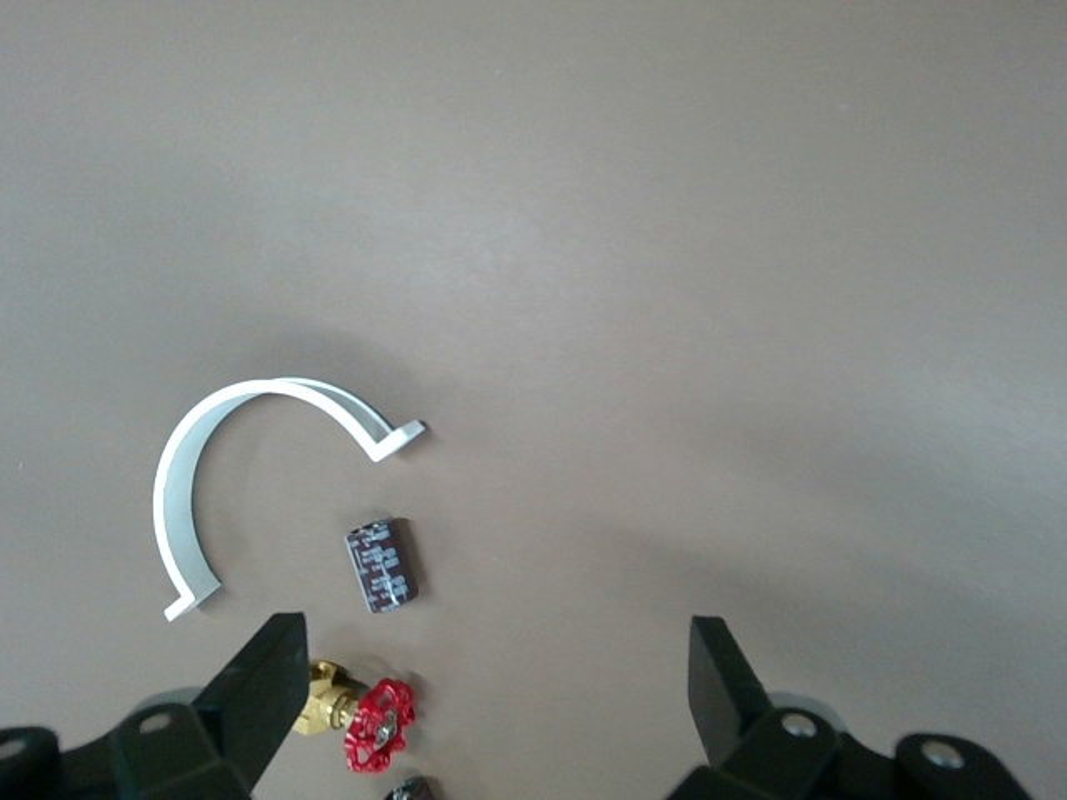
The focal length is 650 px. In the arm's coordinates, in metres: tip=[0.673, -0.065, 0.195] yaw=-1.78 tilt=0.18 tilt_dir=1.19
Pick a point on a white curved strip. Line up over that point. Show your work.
White curved strip: pixel (190, 574)
Where the gripper would land: (584, 498)
Gap right in the picture: about -0.241 m
Gap up in the picture: about -0.049 m
Picture right, in the arm's axes = (cos(yaw), sin(yaw)) = (cos(-1.78), sin(-1.78)) = (-0.208, -0.978)
Picture up, in the arm's axes = (-sin(yaw), cos(yaw)) = (0.978, -0.208)
Move = gap right * picture right + gap up * picture up = -0.241 * (-0.208, -0.978) + (-0.049) * (0.978, -0.208) = (0.002, 0.246) m
Goal = tip + move = (0.673, -0.065) + (0.002, 0.246) = (0.675, 0.181) m
Distance to move = sqrt(0.002^2 + 0.246^2) = 0.246 m
Lined up before the move (within 0.02 m)? 0.246 >= 0.02, so no
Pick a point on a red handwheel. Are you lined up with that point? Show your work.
Red handwheel: pixel (384, 715)
Where the gripper would land: (584, 498)
Gap right in the picture: about -0.110 m
Gap up in the picture: about -0.119 m
Picture right, in the arm's axes = (cos(yaw), sin(yaw)) = (cos(-1.78), sin(-1.78)) = (-0.208, -0.978)
Picture up, in the arm's axes = (-sin(yaw), cos(yaw)) = (0.978, -0.208)
Move = gap right * picture right + gap up * picture up = -0.110 * (-0.208, -0.978) + (-0.119) * (0.978, -0.208) = (-0.094, 0.132) m
Goal = tip + move = (0.673, -0.065) + (-0.094, 0.132) = (0.579, 0.067) m
Distance to move = sqrt((-0.094)^2 + 0.132^2) = 0.162 m
Lined up (within 0.02 m)? 0.162 >= 0.02, so no
